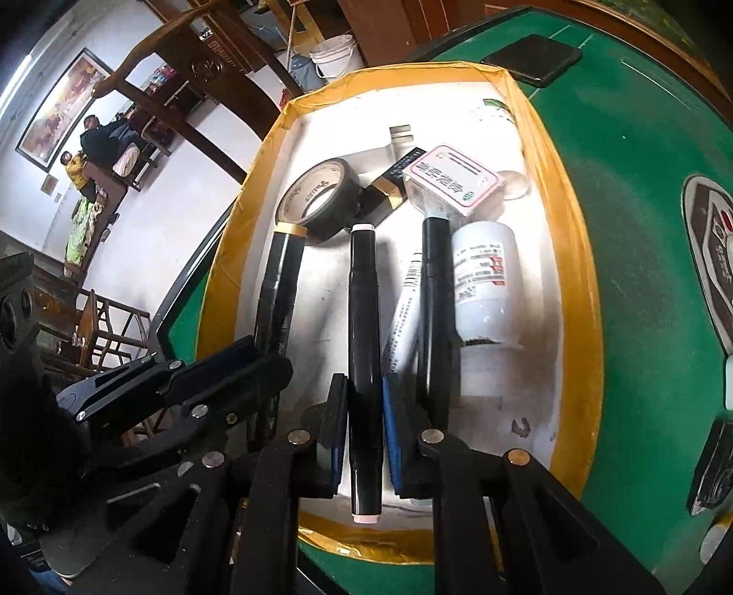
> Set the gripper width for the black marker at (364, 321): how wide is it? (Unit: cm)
approximately 1.4 centimetres
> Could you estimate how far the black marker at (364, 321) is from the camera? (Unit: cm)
approximately 12.4 centimetres
